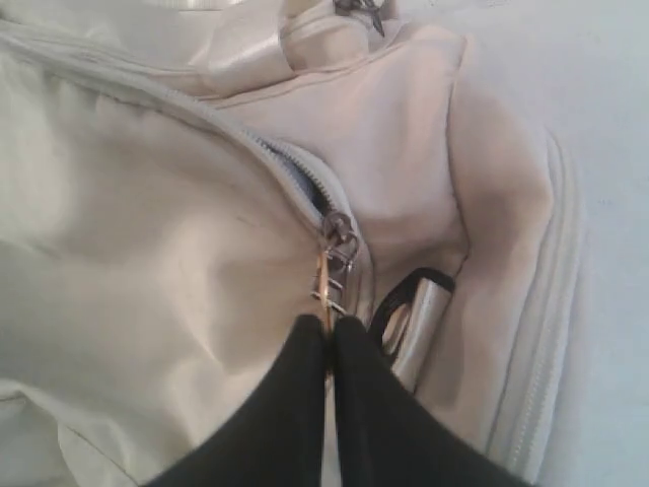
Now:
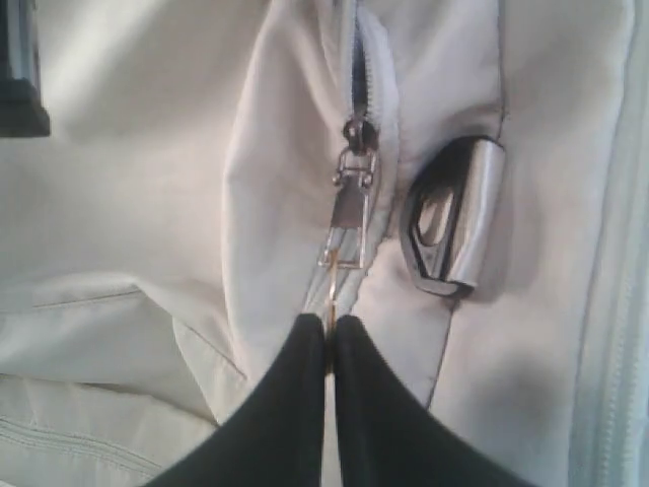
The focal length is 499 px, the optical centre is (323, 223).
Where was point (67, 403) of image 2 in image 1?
out of view
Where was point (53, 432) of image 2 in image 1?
out of view
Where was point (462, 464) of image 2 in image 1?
on the gripper
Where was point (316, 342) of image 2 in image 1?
on the gripper
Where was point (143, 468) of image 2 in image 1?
out of view
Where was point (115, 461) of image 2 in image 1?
out of view
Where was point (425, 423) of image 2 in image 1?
on the gripper
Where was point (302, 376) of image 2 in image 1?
on the gripper
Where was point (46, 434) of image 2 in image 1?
out of view
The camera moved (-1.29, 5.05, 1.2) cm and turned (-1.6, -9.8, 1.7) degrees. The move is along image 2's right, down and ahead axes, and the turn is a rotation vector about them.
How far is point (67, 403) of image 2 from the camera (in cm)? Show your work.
In image 1: out of view, so can't triangulate
Depth by eye ≈ 27.2 cm
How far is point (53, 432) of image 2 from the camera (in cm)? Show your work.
In image 1: out of view, so can't triangulate
Depth by eye ≈ 27.7 cm
